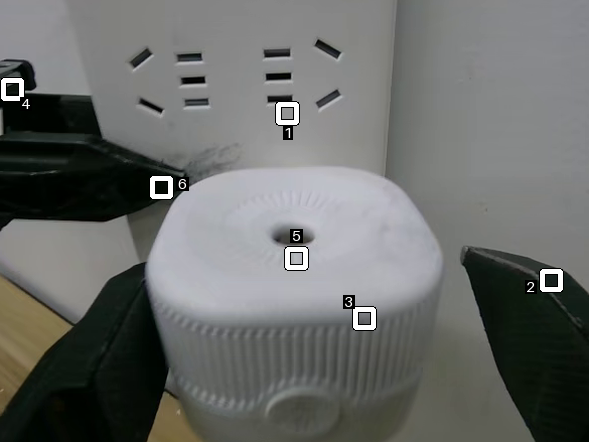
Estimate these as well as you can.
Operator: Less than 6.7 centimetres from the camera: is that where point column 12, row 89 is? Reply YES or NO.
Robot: NO
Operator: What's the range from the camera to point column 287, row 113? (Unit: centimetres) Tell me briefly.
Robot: About 11.6 centimetres.
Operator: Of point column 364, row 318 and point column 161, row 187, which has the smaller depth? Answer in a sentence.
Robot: Point column 364, row 318 is closer to the camera.
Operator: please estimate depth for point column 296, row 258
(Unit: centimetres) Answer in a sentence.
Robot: I'd estimate 7.3 centimetres.
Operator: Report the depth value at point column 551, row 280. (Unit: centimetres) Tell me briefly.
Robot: Depth: 7.2 centimetres.
